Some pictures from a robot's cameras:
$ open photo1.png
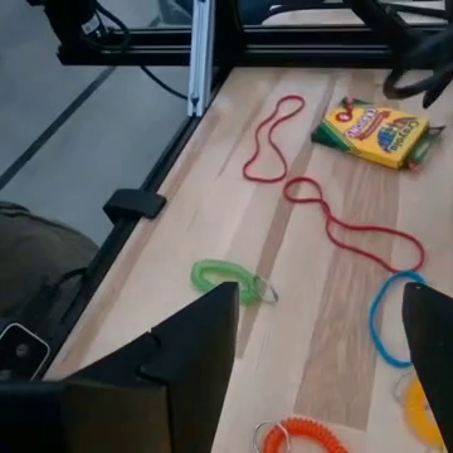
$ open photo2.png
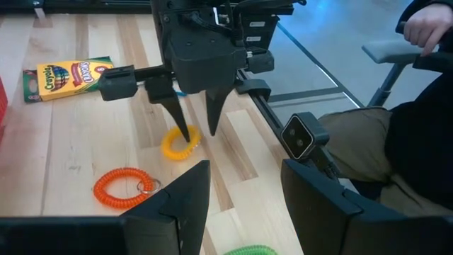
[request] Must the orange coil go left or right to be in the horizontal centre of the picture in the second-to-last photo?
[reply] Left.
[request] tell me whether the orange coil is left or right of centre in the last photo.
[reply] Left.
